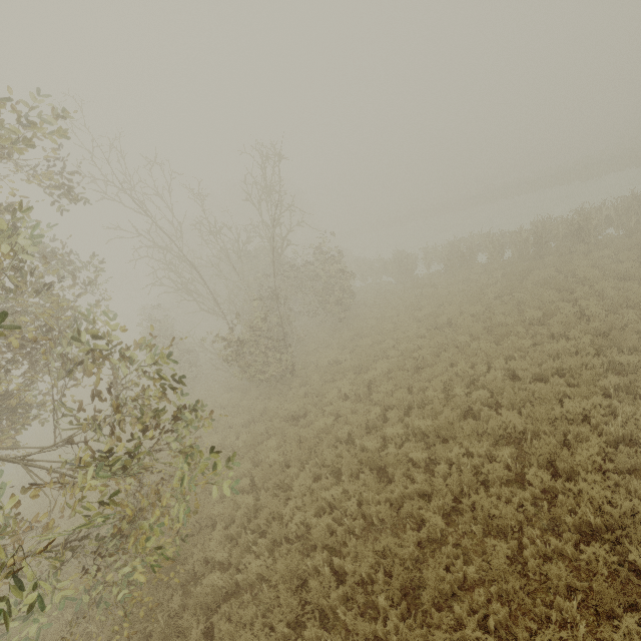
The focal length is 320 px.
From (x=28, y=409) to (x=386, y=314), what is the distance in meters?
14.3

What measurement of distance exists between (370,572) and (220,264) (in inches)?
877

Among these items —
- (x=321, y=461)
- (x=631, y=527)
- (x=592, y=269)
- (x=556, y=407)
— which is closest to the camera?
(x=631, y=527)

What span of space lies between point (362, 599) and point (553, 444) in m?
5.10

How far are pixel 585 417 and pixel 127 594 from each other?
32.4 ft

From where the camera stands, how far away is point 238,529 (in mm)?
7973

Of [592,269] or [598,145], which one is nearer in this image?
[592,269]

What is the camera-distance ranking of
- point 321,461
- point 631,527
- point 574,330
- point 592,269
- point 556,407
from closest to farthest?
point 631,527, point 556,407, point 321,461, point 574,330, point 592,269

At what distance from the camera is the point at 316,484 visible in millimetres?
8383

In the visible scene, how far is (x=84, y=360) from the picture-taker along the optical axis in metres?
4.57

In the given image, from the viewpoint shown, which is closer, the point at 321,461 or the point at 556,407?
the point at 556,407

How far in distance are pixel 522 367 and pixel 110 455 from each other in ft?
33.2

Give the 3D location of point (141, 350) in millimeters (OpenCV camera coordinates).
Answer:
(-2573, 425, 4613)

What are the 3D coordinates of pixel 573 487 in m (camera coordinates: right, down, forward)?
(4.54, 2.99, 5.75)

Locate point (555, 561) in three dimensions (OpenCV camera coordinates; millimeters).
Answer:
(3907, 4007, 5332)

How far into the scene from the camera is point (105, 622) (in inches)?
257

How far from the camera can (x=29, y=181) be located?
13.6 feet

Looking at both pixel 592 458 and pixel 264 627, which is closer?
pixel 264 627

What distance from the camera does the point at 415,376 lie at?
1158 cm

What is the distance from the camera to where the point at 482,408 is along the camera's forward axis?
8.80 meters

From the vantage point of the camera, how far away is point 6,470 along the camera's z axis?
17.3 metres
